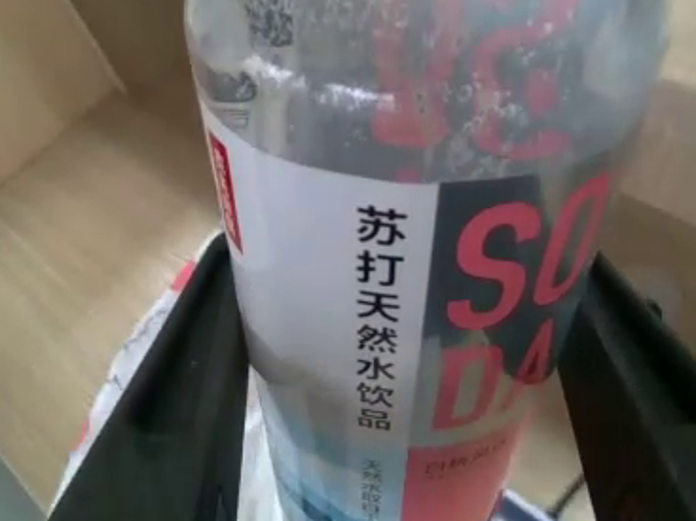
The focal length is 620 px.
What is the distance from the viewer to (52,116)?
25.17 inches

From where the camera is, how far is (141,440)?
78mm

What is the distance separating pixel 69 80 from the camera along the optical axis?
2.079 feet

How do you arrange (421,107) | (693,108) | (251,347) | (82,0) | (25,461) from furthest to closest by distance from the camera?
(82,0) > (25,461) > (693,108) > (251,347) > (421,107)

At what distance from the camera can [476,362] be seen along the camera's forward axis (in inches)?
3.33

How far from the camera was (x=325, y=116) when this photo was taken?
0.063 meters

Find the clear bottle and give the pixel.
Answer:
(421, 220)

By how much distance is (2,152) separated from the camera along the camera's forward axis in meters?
0.621

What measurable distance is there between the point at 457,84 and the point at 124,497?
2.32 inches

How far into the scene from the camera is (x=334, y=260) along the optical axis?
7.4cm

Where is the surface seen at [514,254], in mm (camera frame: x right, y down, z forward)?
(19, -1, 72)

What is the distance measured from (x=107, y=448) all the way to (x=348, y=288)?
0.036m

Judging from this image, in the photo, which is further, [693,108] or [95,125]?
[95,125]

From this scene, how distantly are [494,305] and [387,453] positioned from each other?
3.6 centimetres

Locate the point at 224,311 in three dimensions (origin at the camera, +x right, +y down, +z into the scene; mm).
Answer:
(-20, 8, 102)

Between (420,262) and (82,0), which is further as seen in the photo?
(82,0)

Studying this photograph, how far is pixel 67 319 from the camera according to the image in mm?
534

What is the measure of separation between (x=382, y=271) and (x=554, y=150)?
0.023 meters
